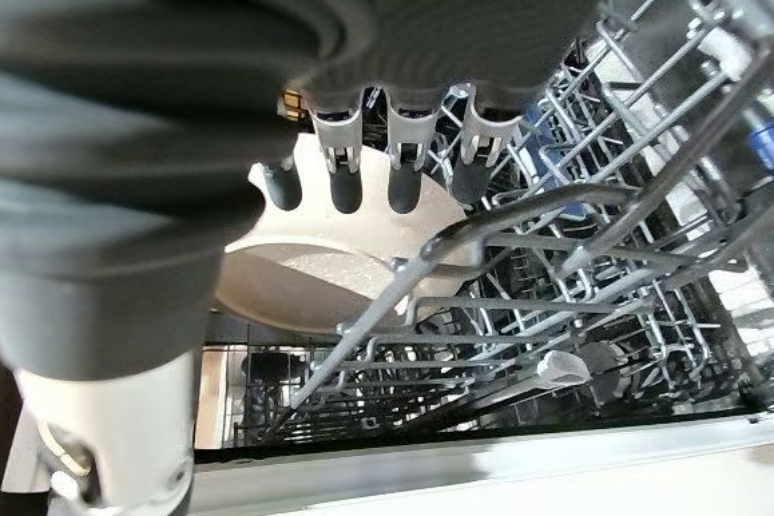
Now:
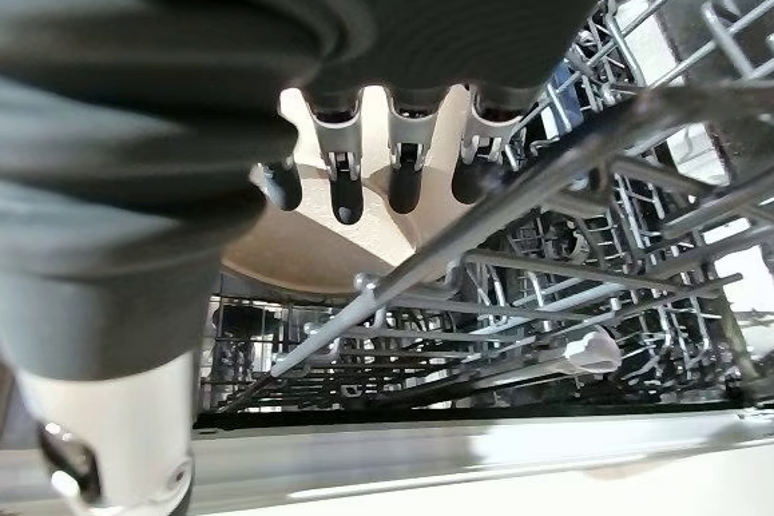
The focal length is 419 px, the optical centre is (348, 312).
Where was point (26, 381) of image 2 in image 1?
on the gripper
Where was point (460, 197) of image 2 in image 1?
on the gripper
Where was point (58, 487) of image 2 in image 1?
on the gripper
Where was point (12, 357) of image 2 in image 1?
on the gripper
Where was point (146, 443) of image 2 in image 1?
on the gripper
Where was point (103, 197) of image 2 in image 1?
on the gripper
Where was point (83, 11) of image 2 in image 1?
on the gripper
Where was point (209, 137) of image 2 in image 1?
on the gripper
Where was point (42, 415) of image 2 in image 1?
on the gripper
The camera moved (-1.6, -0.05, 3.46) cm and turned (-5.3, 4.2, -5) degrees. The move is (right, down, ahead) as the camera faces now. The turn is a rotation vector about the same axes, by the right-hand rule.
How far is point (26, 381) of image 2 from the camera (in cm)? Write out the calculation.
Same point in image 1: it moves with the camera, so can't triangulate
Depth ≈ 6.2 cm
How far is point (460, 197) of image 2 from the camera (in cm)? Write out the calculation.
Same point in image 1: it moves with the camera, so can't triangulate
Depth ≈ 16.1 cm
